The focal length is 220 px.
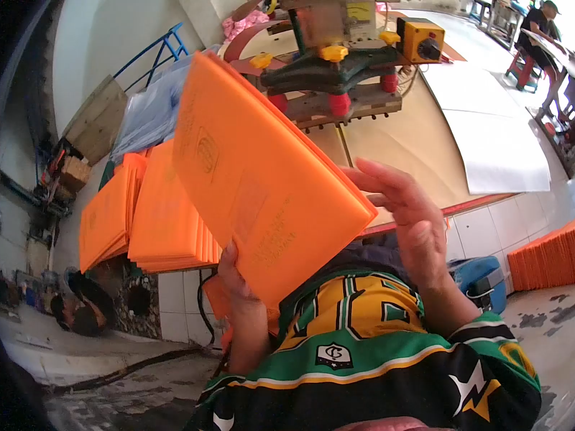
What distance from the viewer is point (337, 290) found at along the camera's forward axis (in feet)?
1.26

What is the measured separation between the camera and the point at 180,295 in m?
1.42

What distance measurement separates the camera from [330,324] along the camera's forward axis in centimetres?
32.3

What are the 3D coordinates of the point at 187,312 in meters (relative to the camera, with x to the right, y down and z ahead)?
(-0.729, 0.689, 1.356)

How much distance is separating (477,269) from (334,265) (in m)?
0.52

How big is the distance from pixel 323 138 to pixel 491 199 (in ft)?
1.35

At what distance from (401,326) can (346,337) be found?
86 millimetres

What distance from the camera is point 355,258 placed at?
0.49 meters

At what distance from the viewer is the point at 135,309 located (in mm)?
1462

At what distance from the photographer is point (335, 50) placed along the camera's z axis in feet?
0.80

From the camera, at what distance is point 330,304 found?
357mm

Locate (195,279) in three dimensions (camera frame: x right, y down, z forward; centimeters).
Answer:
(-64.2, 43.6, 139.0)

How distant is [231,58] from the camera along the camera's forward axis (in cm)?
57.6

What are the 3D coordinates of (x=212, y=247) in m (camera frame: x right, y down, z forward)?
(-0.153, 0.064, 0.432)

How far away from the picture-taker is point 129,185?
0.53m

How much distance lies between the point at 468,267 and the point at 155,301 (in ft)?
6.57
